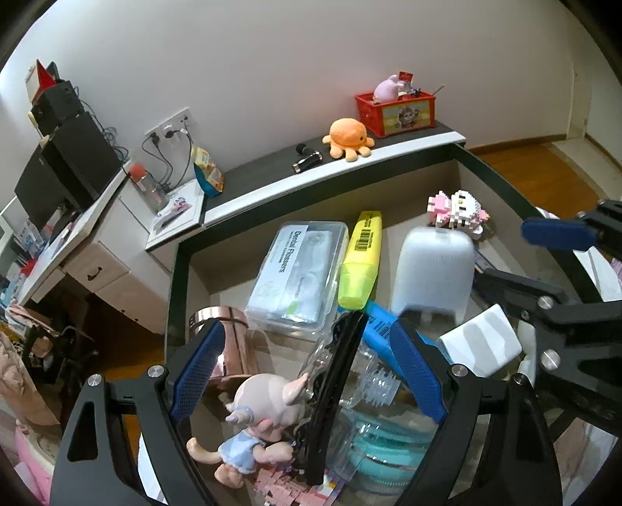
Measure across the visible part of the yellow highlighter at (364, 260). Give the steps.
True span ≈ 2.5 cm
Opposite edges: (345, 255), (378, 265)
Span in the image = √((378 − 345)² + (265 − 255)²) = 34 px
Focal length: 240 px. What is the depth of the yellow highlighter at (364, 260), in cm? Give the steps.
Distance = focal length × true span ÷ span in the image = 240 × 2.5 ÷ 34 = 17.6 cm
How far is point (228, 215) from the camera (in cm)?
85.8
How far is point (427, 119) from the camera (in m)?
0.856
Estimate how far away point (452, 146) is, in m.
0.179
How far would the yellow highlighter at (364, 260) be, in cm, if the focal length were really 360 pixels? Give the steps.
Distance = focal length × true span ÷ span in the image = 360 × 2.5 ÷ 34 = 26.5 cm
